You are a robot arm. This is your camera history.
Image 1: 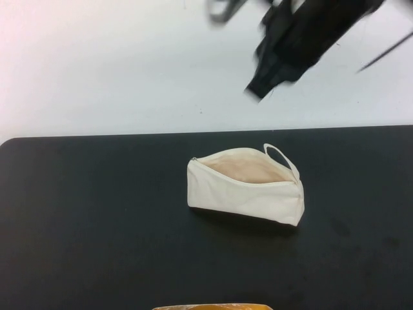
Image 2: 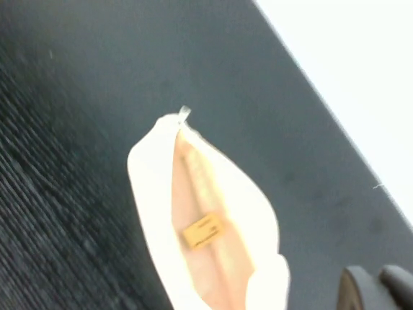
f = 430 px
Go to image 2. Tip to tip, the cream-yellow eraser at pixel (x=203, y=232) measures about 3.9 cm.
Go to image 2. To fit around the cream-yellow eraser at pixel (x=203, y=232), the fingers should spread 2.3 cm.
